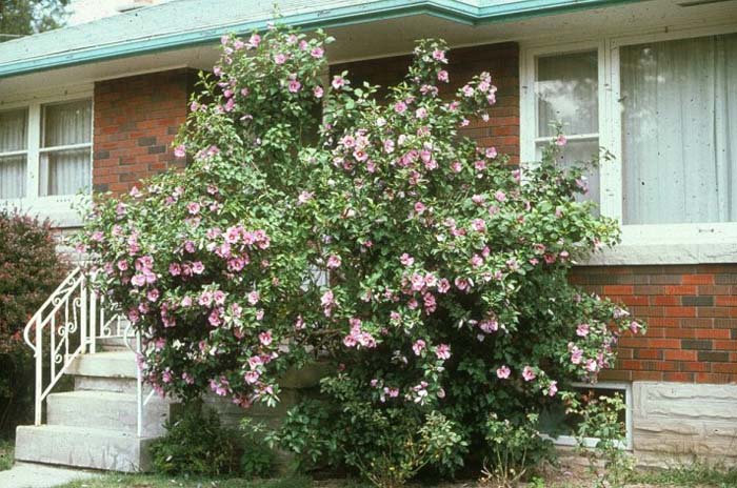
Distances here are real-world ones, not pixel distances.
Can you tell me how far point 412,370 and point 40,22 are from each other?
962 inches

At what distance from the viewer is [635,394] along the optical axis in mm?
7754

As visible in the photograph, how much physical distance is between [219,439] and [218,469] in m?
0.24

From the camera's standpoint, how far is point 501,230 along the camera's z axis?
6.88 metres

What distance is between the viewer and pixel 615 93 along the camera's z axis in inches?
319

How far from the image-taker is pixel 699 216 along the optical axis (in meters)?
7.80

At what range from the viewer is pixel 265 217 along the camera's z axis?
278 inches

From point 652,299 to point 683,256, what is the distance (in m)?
0.41

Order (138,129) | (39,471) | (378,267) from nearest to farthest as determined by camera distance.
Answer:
(378,267)
(39,471)
(138,129)

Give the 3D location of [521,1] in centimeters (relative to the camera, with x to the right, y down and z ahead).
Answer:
(116, -183, 779)

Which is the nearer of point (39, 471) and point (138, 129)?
point (39, 471)

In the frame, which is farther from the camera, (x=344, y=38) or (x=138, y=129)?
(x=138, y=129)

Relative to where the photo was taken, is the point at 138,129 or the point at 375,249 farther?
the point at 138,129

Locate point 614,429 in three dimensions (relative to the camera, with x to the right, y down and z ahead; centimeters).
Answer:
(156, 118, 656)

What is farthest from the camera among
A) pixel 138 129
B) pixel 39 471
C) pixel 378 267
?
pixel 138 129

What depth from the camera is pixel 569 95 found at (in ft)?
27.4

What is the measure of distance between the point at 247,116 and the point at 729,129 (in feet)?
11.9

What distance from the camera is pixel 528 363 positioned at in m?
7.13

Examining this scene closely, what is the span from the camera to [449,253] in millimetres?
6660

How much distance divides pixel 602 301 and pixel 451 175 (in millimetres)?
1484

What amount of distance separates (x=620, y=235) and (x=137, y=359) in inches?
147

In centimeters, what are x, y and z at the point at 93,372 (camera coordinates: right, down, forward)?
(-242, 113, 907)

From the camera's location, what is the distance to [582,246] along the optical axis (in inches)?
302
